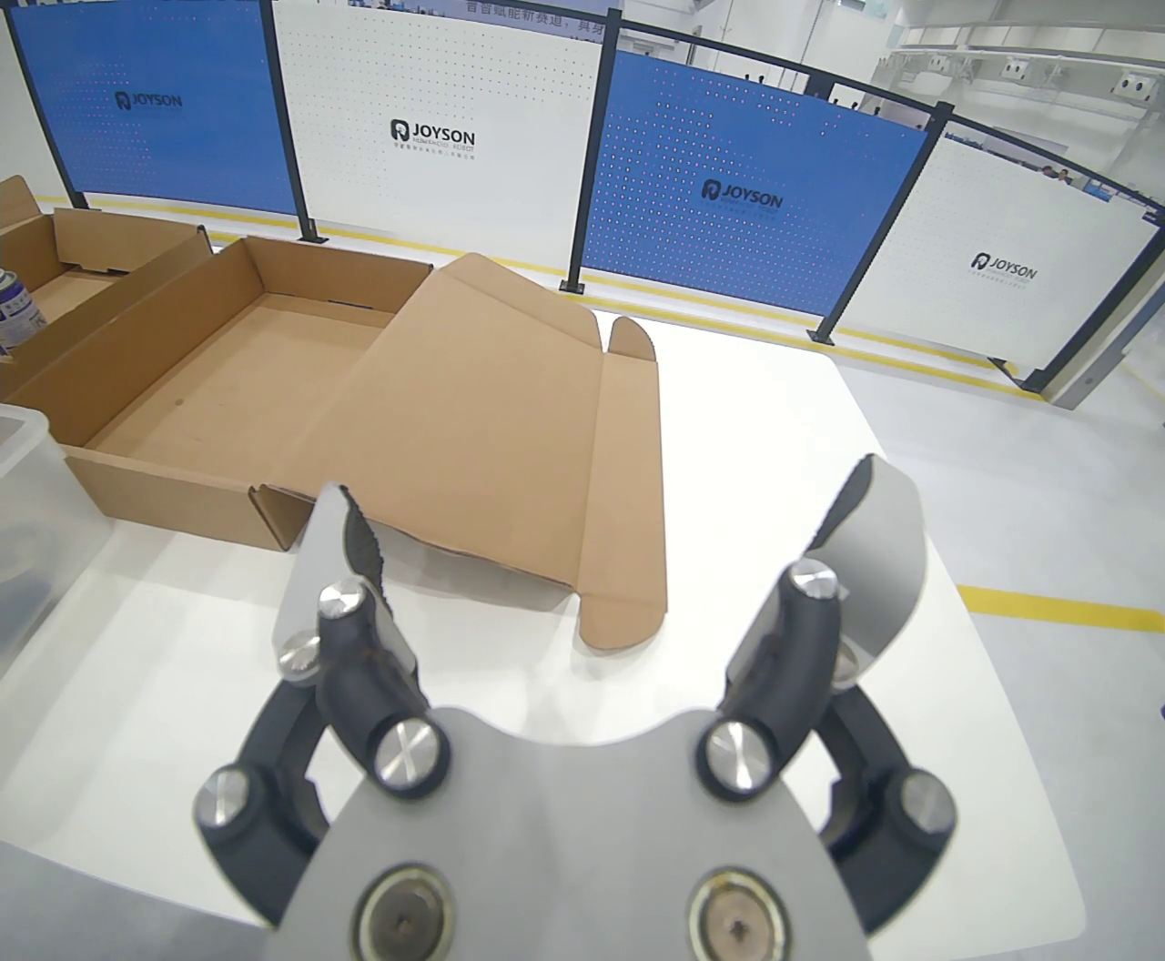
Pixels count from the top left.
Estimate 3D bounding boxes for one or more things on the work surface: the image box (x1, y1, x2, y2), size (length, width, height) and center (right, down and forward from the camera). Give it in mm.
- open cardboard box: [12, 238, 666, 648], [542, 364, 67], [-189, -99, 378] mm

